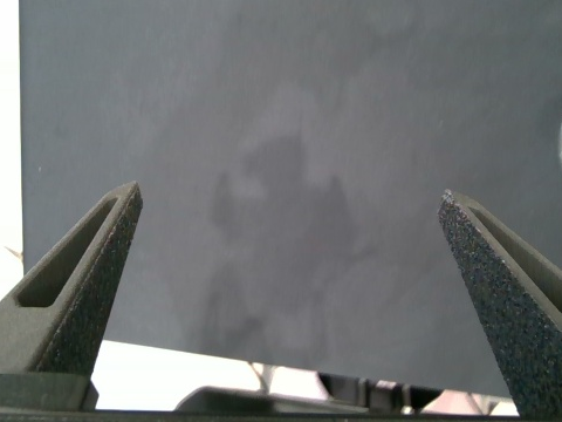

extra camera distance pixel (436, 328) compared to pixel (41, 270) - 12.8 in
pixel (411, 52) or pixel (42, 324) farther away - pixel (411, 52)
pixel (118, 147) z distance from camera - 14.6 in
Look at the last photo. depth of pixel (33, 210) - 15.2 in
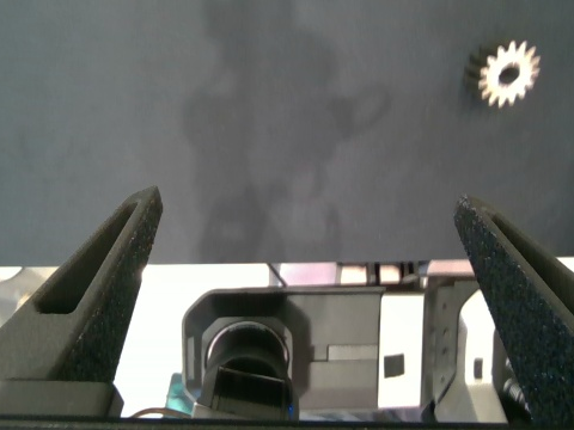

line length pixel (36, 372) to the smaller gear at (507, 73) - 13.0 in
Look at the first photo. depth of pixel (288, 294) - 15.8 in
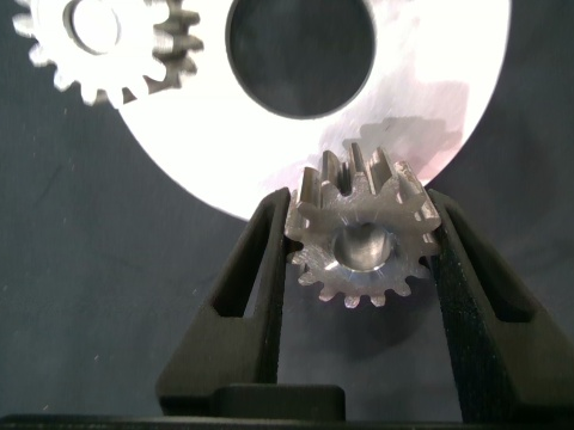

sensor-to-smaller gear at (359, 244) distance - 4.2 in
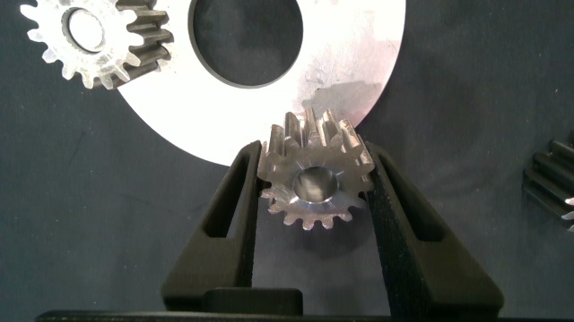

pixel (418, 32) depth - 5.2 in
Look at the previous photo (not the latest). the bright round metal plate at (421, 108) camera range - 5.4 in
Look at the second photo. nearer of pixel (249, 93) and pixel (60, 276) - pixel (60, 276)
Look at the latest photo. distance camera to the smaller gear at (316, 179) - 4.2 in
